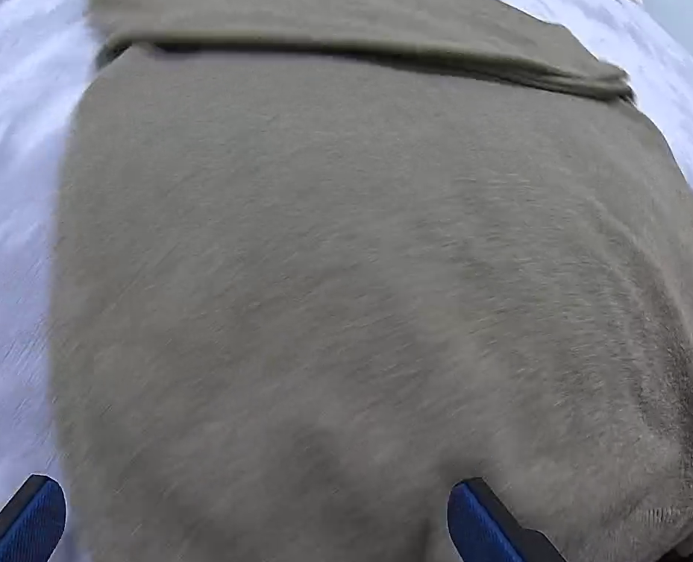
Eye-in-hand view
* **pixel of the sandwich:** not in frame
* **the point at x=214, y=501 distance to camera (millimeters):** 101
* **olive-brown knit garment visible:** true
